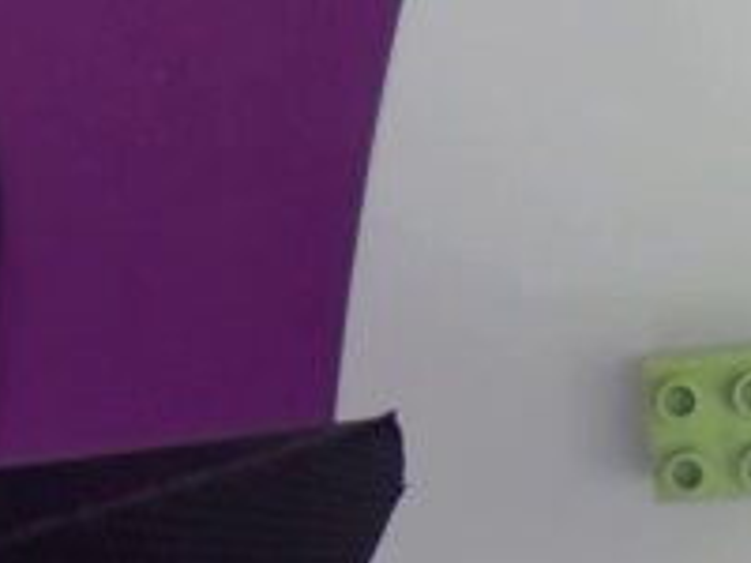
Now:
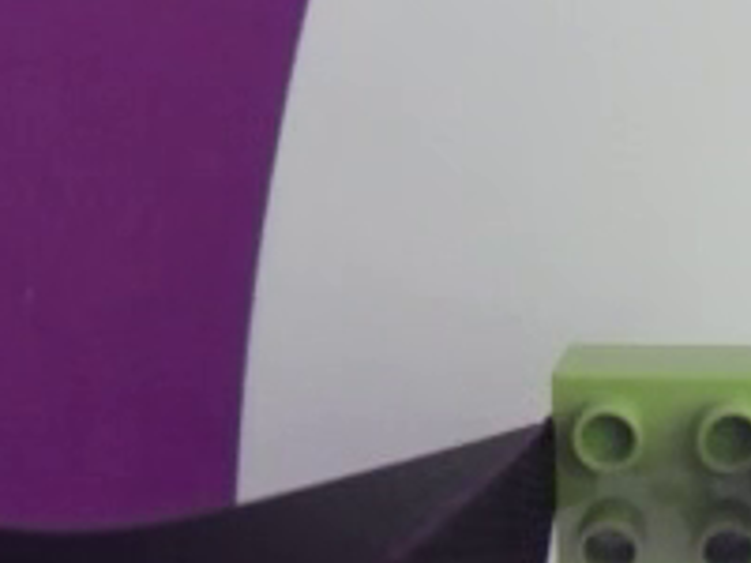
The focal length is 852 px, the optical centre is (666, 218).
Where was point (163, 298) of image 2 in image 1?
[296, 72]
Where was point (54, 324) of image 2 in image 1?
[184, 103]
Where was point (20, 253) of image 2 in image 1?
[155, 37]
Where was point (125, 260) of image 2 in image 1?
[261, 38]
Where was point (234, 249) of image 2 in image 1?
[372, 23]
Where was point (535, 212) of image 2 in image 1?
out of view
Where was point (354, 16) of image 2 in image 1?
out of view
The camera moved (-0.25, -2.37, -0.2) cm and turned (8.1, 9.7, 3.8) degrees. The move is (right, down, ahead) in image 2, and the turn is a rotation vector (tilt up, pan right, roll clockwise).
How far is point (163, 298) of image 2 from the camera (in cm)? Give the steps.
Match in image 1: (296, 72)
Lens distortion: too large to triangulate
Estimated depth ≈ 19.5 cm
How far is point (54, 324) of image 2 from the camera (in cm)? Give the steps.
Match in image 1: (184, 103)
Lens distortion: too large to triangulate
Estimated depth ≈ 19.2 cm
